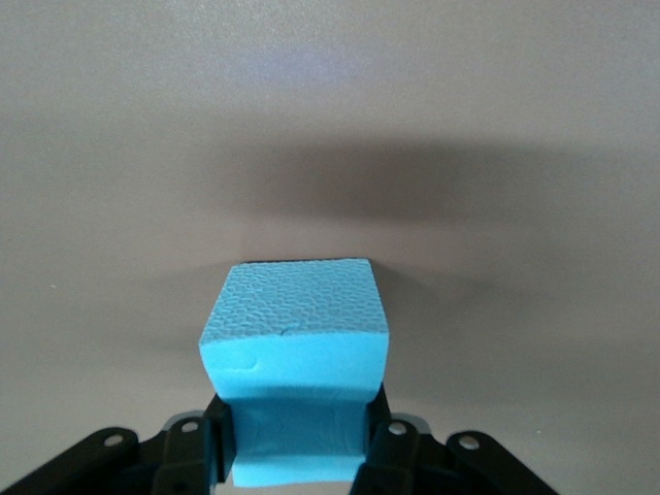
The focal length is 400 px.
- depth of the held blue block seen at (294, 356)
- 12.3 cm
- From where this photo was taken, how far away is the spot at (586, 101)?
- 15.4 cm
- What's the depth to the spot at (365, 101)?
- 15.7 cm
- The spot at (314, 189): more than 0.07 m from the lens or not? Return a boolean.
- True
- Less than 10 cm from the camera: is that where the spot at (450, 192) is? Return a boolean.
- False
